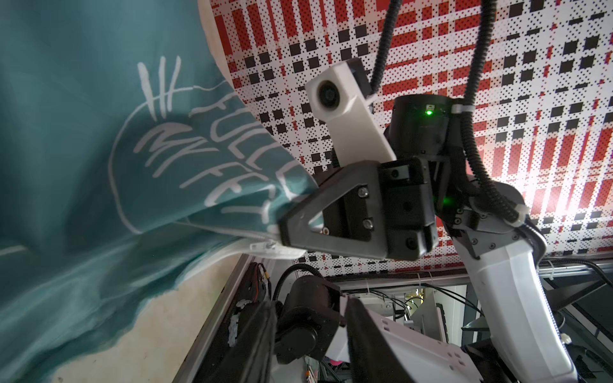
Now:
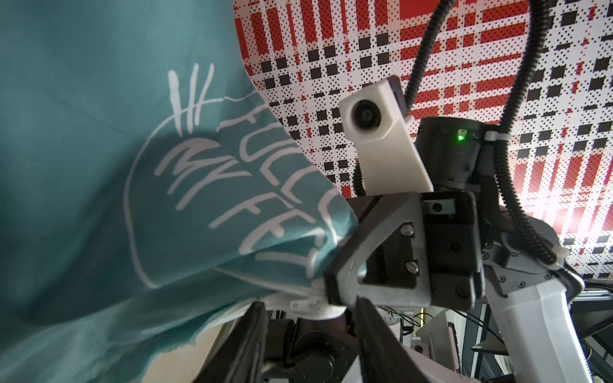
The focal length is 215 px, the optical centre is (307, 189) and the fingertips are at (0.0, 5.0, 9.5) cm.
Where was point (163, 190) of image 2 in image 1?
[142, 163]
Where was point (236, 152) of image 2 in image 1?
[207, 133]
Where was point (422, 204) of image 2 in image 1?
[380, 171]
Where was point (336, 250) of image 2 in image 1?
[291, 204]
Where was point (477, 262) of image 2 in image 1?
[425, 217]
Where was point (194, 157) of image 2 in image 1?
[169, 138]
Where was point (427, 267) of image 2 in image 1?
[383, 224]
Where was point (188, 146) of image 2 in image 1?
[163, 130]
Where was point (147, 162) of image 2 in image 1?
[126, 142]
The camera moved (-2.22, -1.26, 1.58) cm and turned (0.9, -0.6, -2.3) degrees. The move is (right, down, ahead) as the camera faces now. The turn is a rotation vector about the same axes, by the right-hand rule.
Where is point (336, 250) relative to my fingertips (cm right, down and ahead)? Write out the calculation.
Same point in image 1: (291, 204)
Lens distortion: small
With the camera's turn undone = (291, 204) rotated by (-0.9, 0.6, 2.3) degrees = (293, 207)
Shift in x = 293 - 336 = -43 px
Pixels from centre = 293 - 307 = -14 px
Depth = (focal length · move right - pixels from centre · move ahead) / shift = (215 · (-2.22) - (-14) · 1.58) / (-43) = (-477.3 - (-22.12)) / (-43) = -455.18 / (-43) = 10.6 cm
Right of the camera ≈ 1.4 cm
Down from the camera ≈ 2.8 cm
From the fingertips = (right, down, depth) - fingertips = (1.4, 2.8, 10.6) - (0.0, 5.0, 9.5) = (1.4, -2.2, 1.1) cm
Would the fingertips close on that exact spot? no
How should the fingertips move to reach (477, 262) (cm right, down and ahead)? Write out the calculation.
Same point in image 1: (425, 217)
Lens distortion: small
With the camera's turn undone = (425, 217) rotated by (-0.9, 0.6, 2.3) degrees = (427, 225)
Shift in x = 427 - 477 = -50 px
Pixels from centre = 427 - 307 = 120 px
Depth = (focal length · move right - pixels from centre · move ahead) / shift = (215 · (-2.22) - 120 · 1.58) / (-50) = (-477.3 - 189.6) / (-50) = -666.9 / (-50) = 13.3 cm
Right of the camera ≈ 10.6 cm
Down from the camera ≈ 4.3 cm
From the fingertips = (right, down, depth) - fingertips = (10.6, 4.3, 13.3) - (0.0, 5.0, 9.5) = (10.6, -0.7, 3.8) cm
Would the fingertips close on that exact spot? no
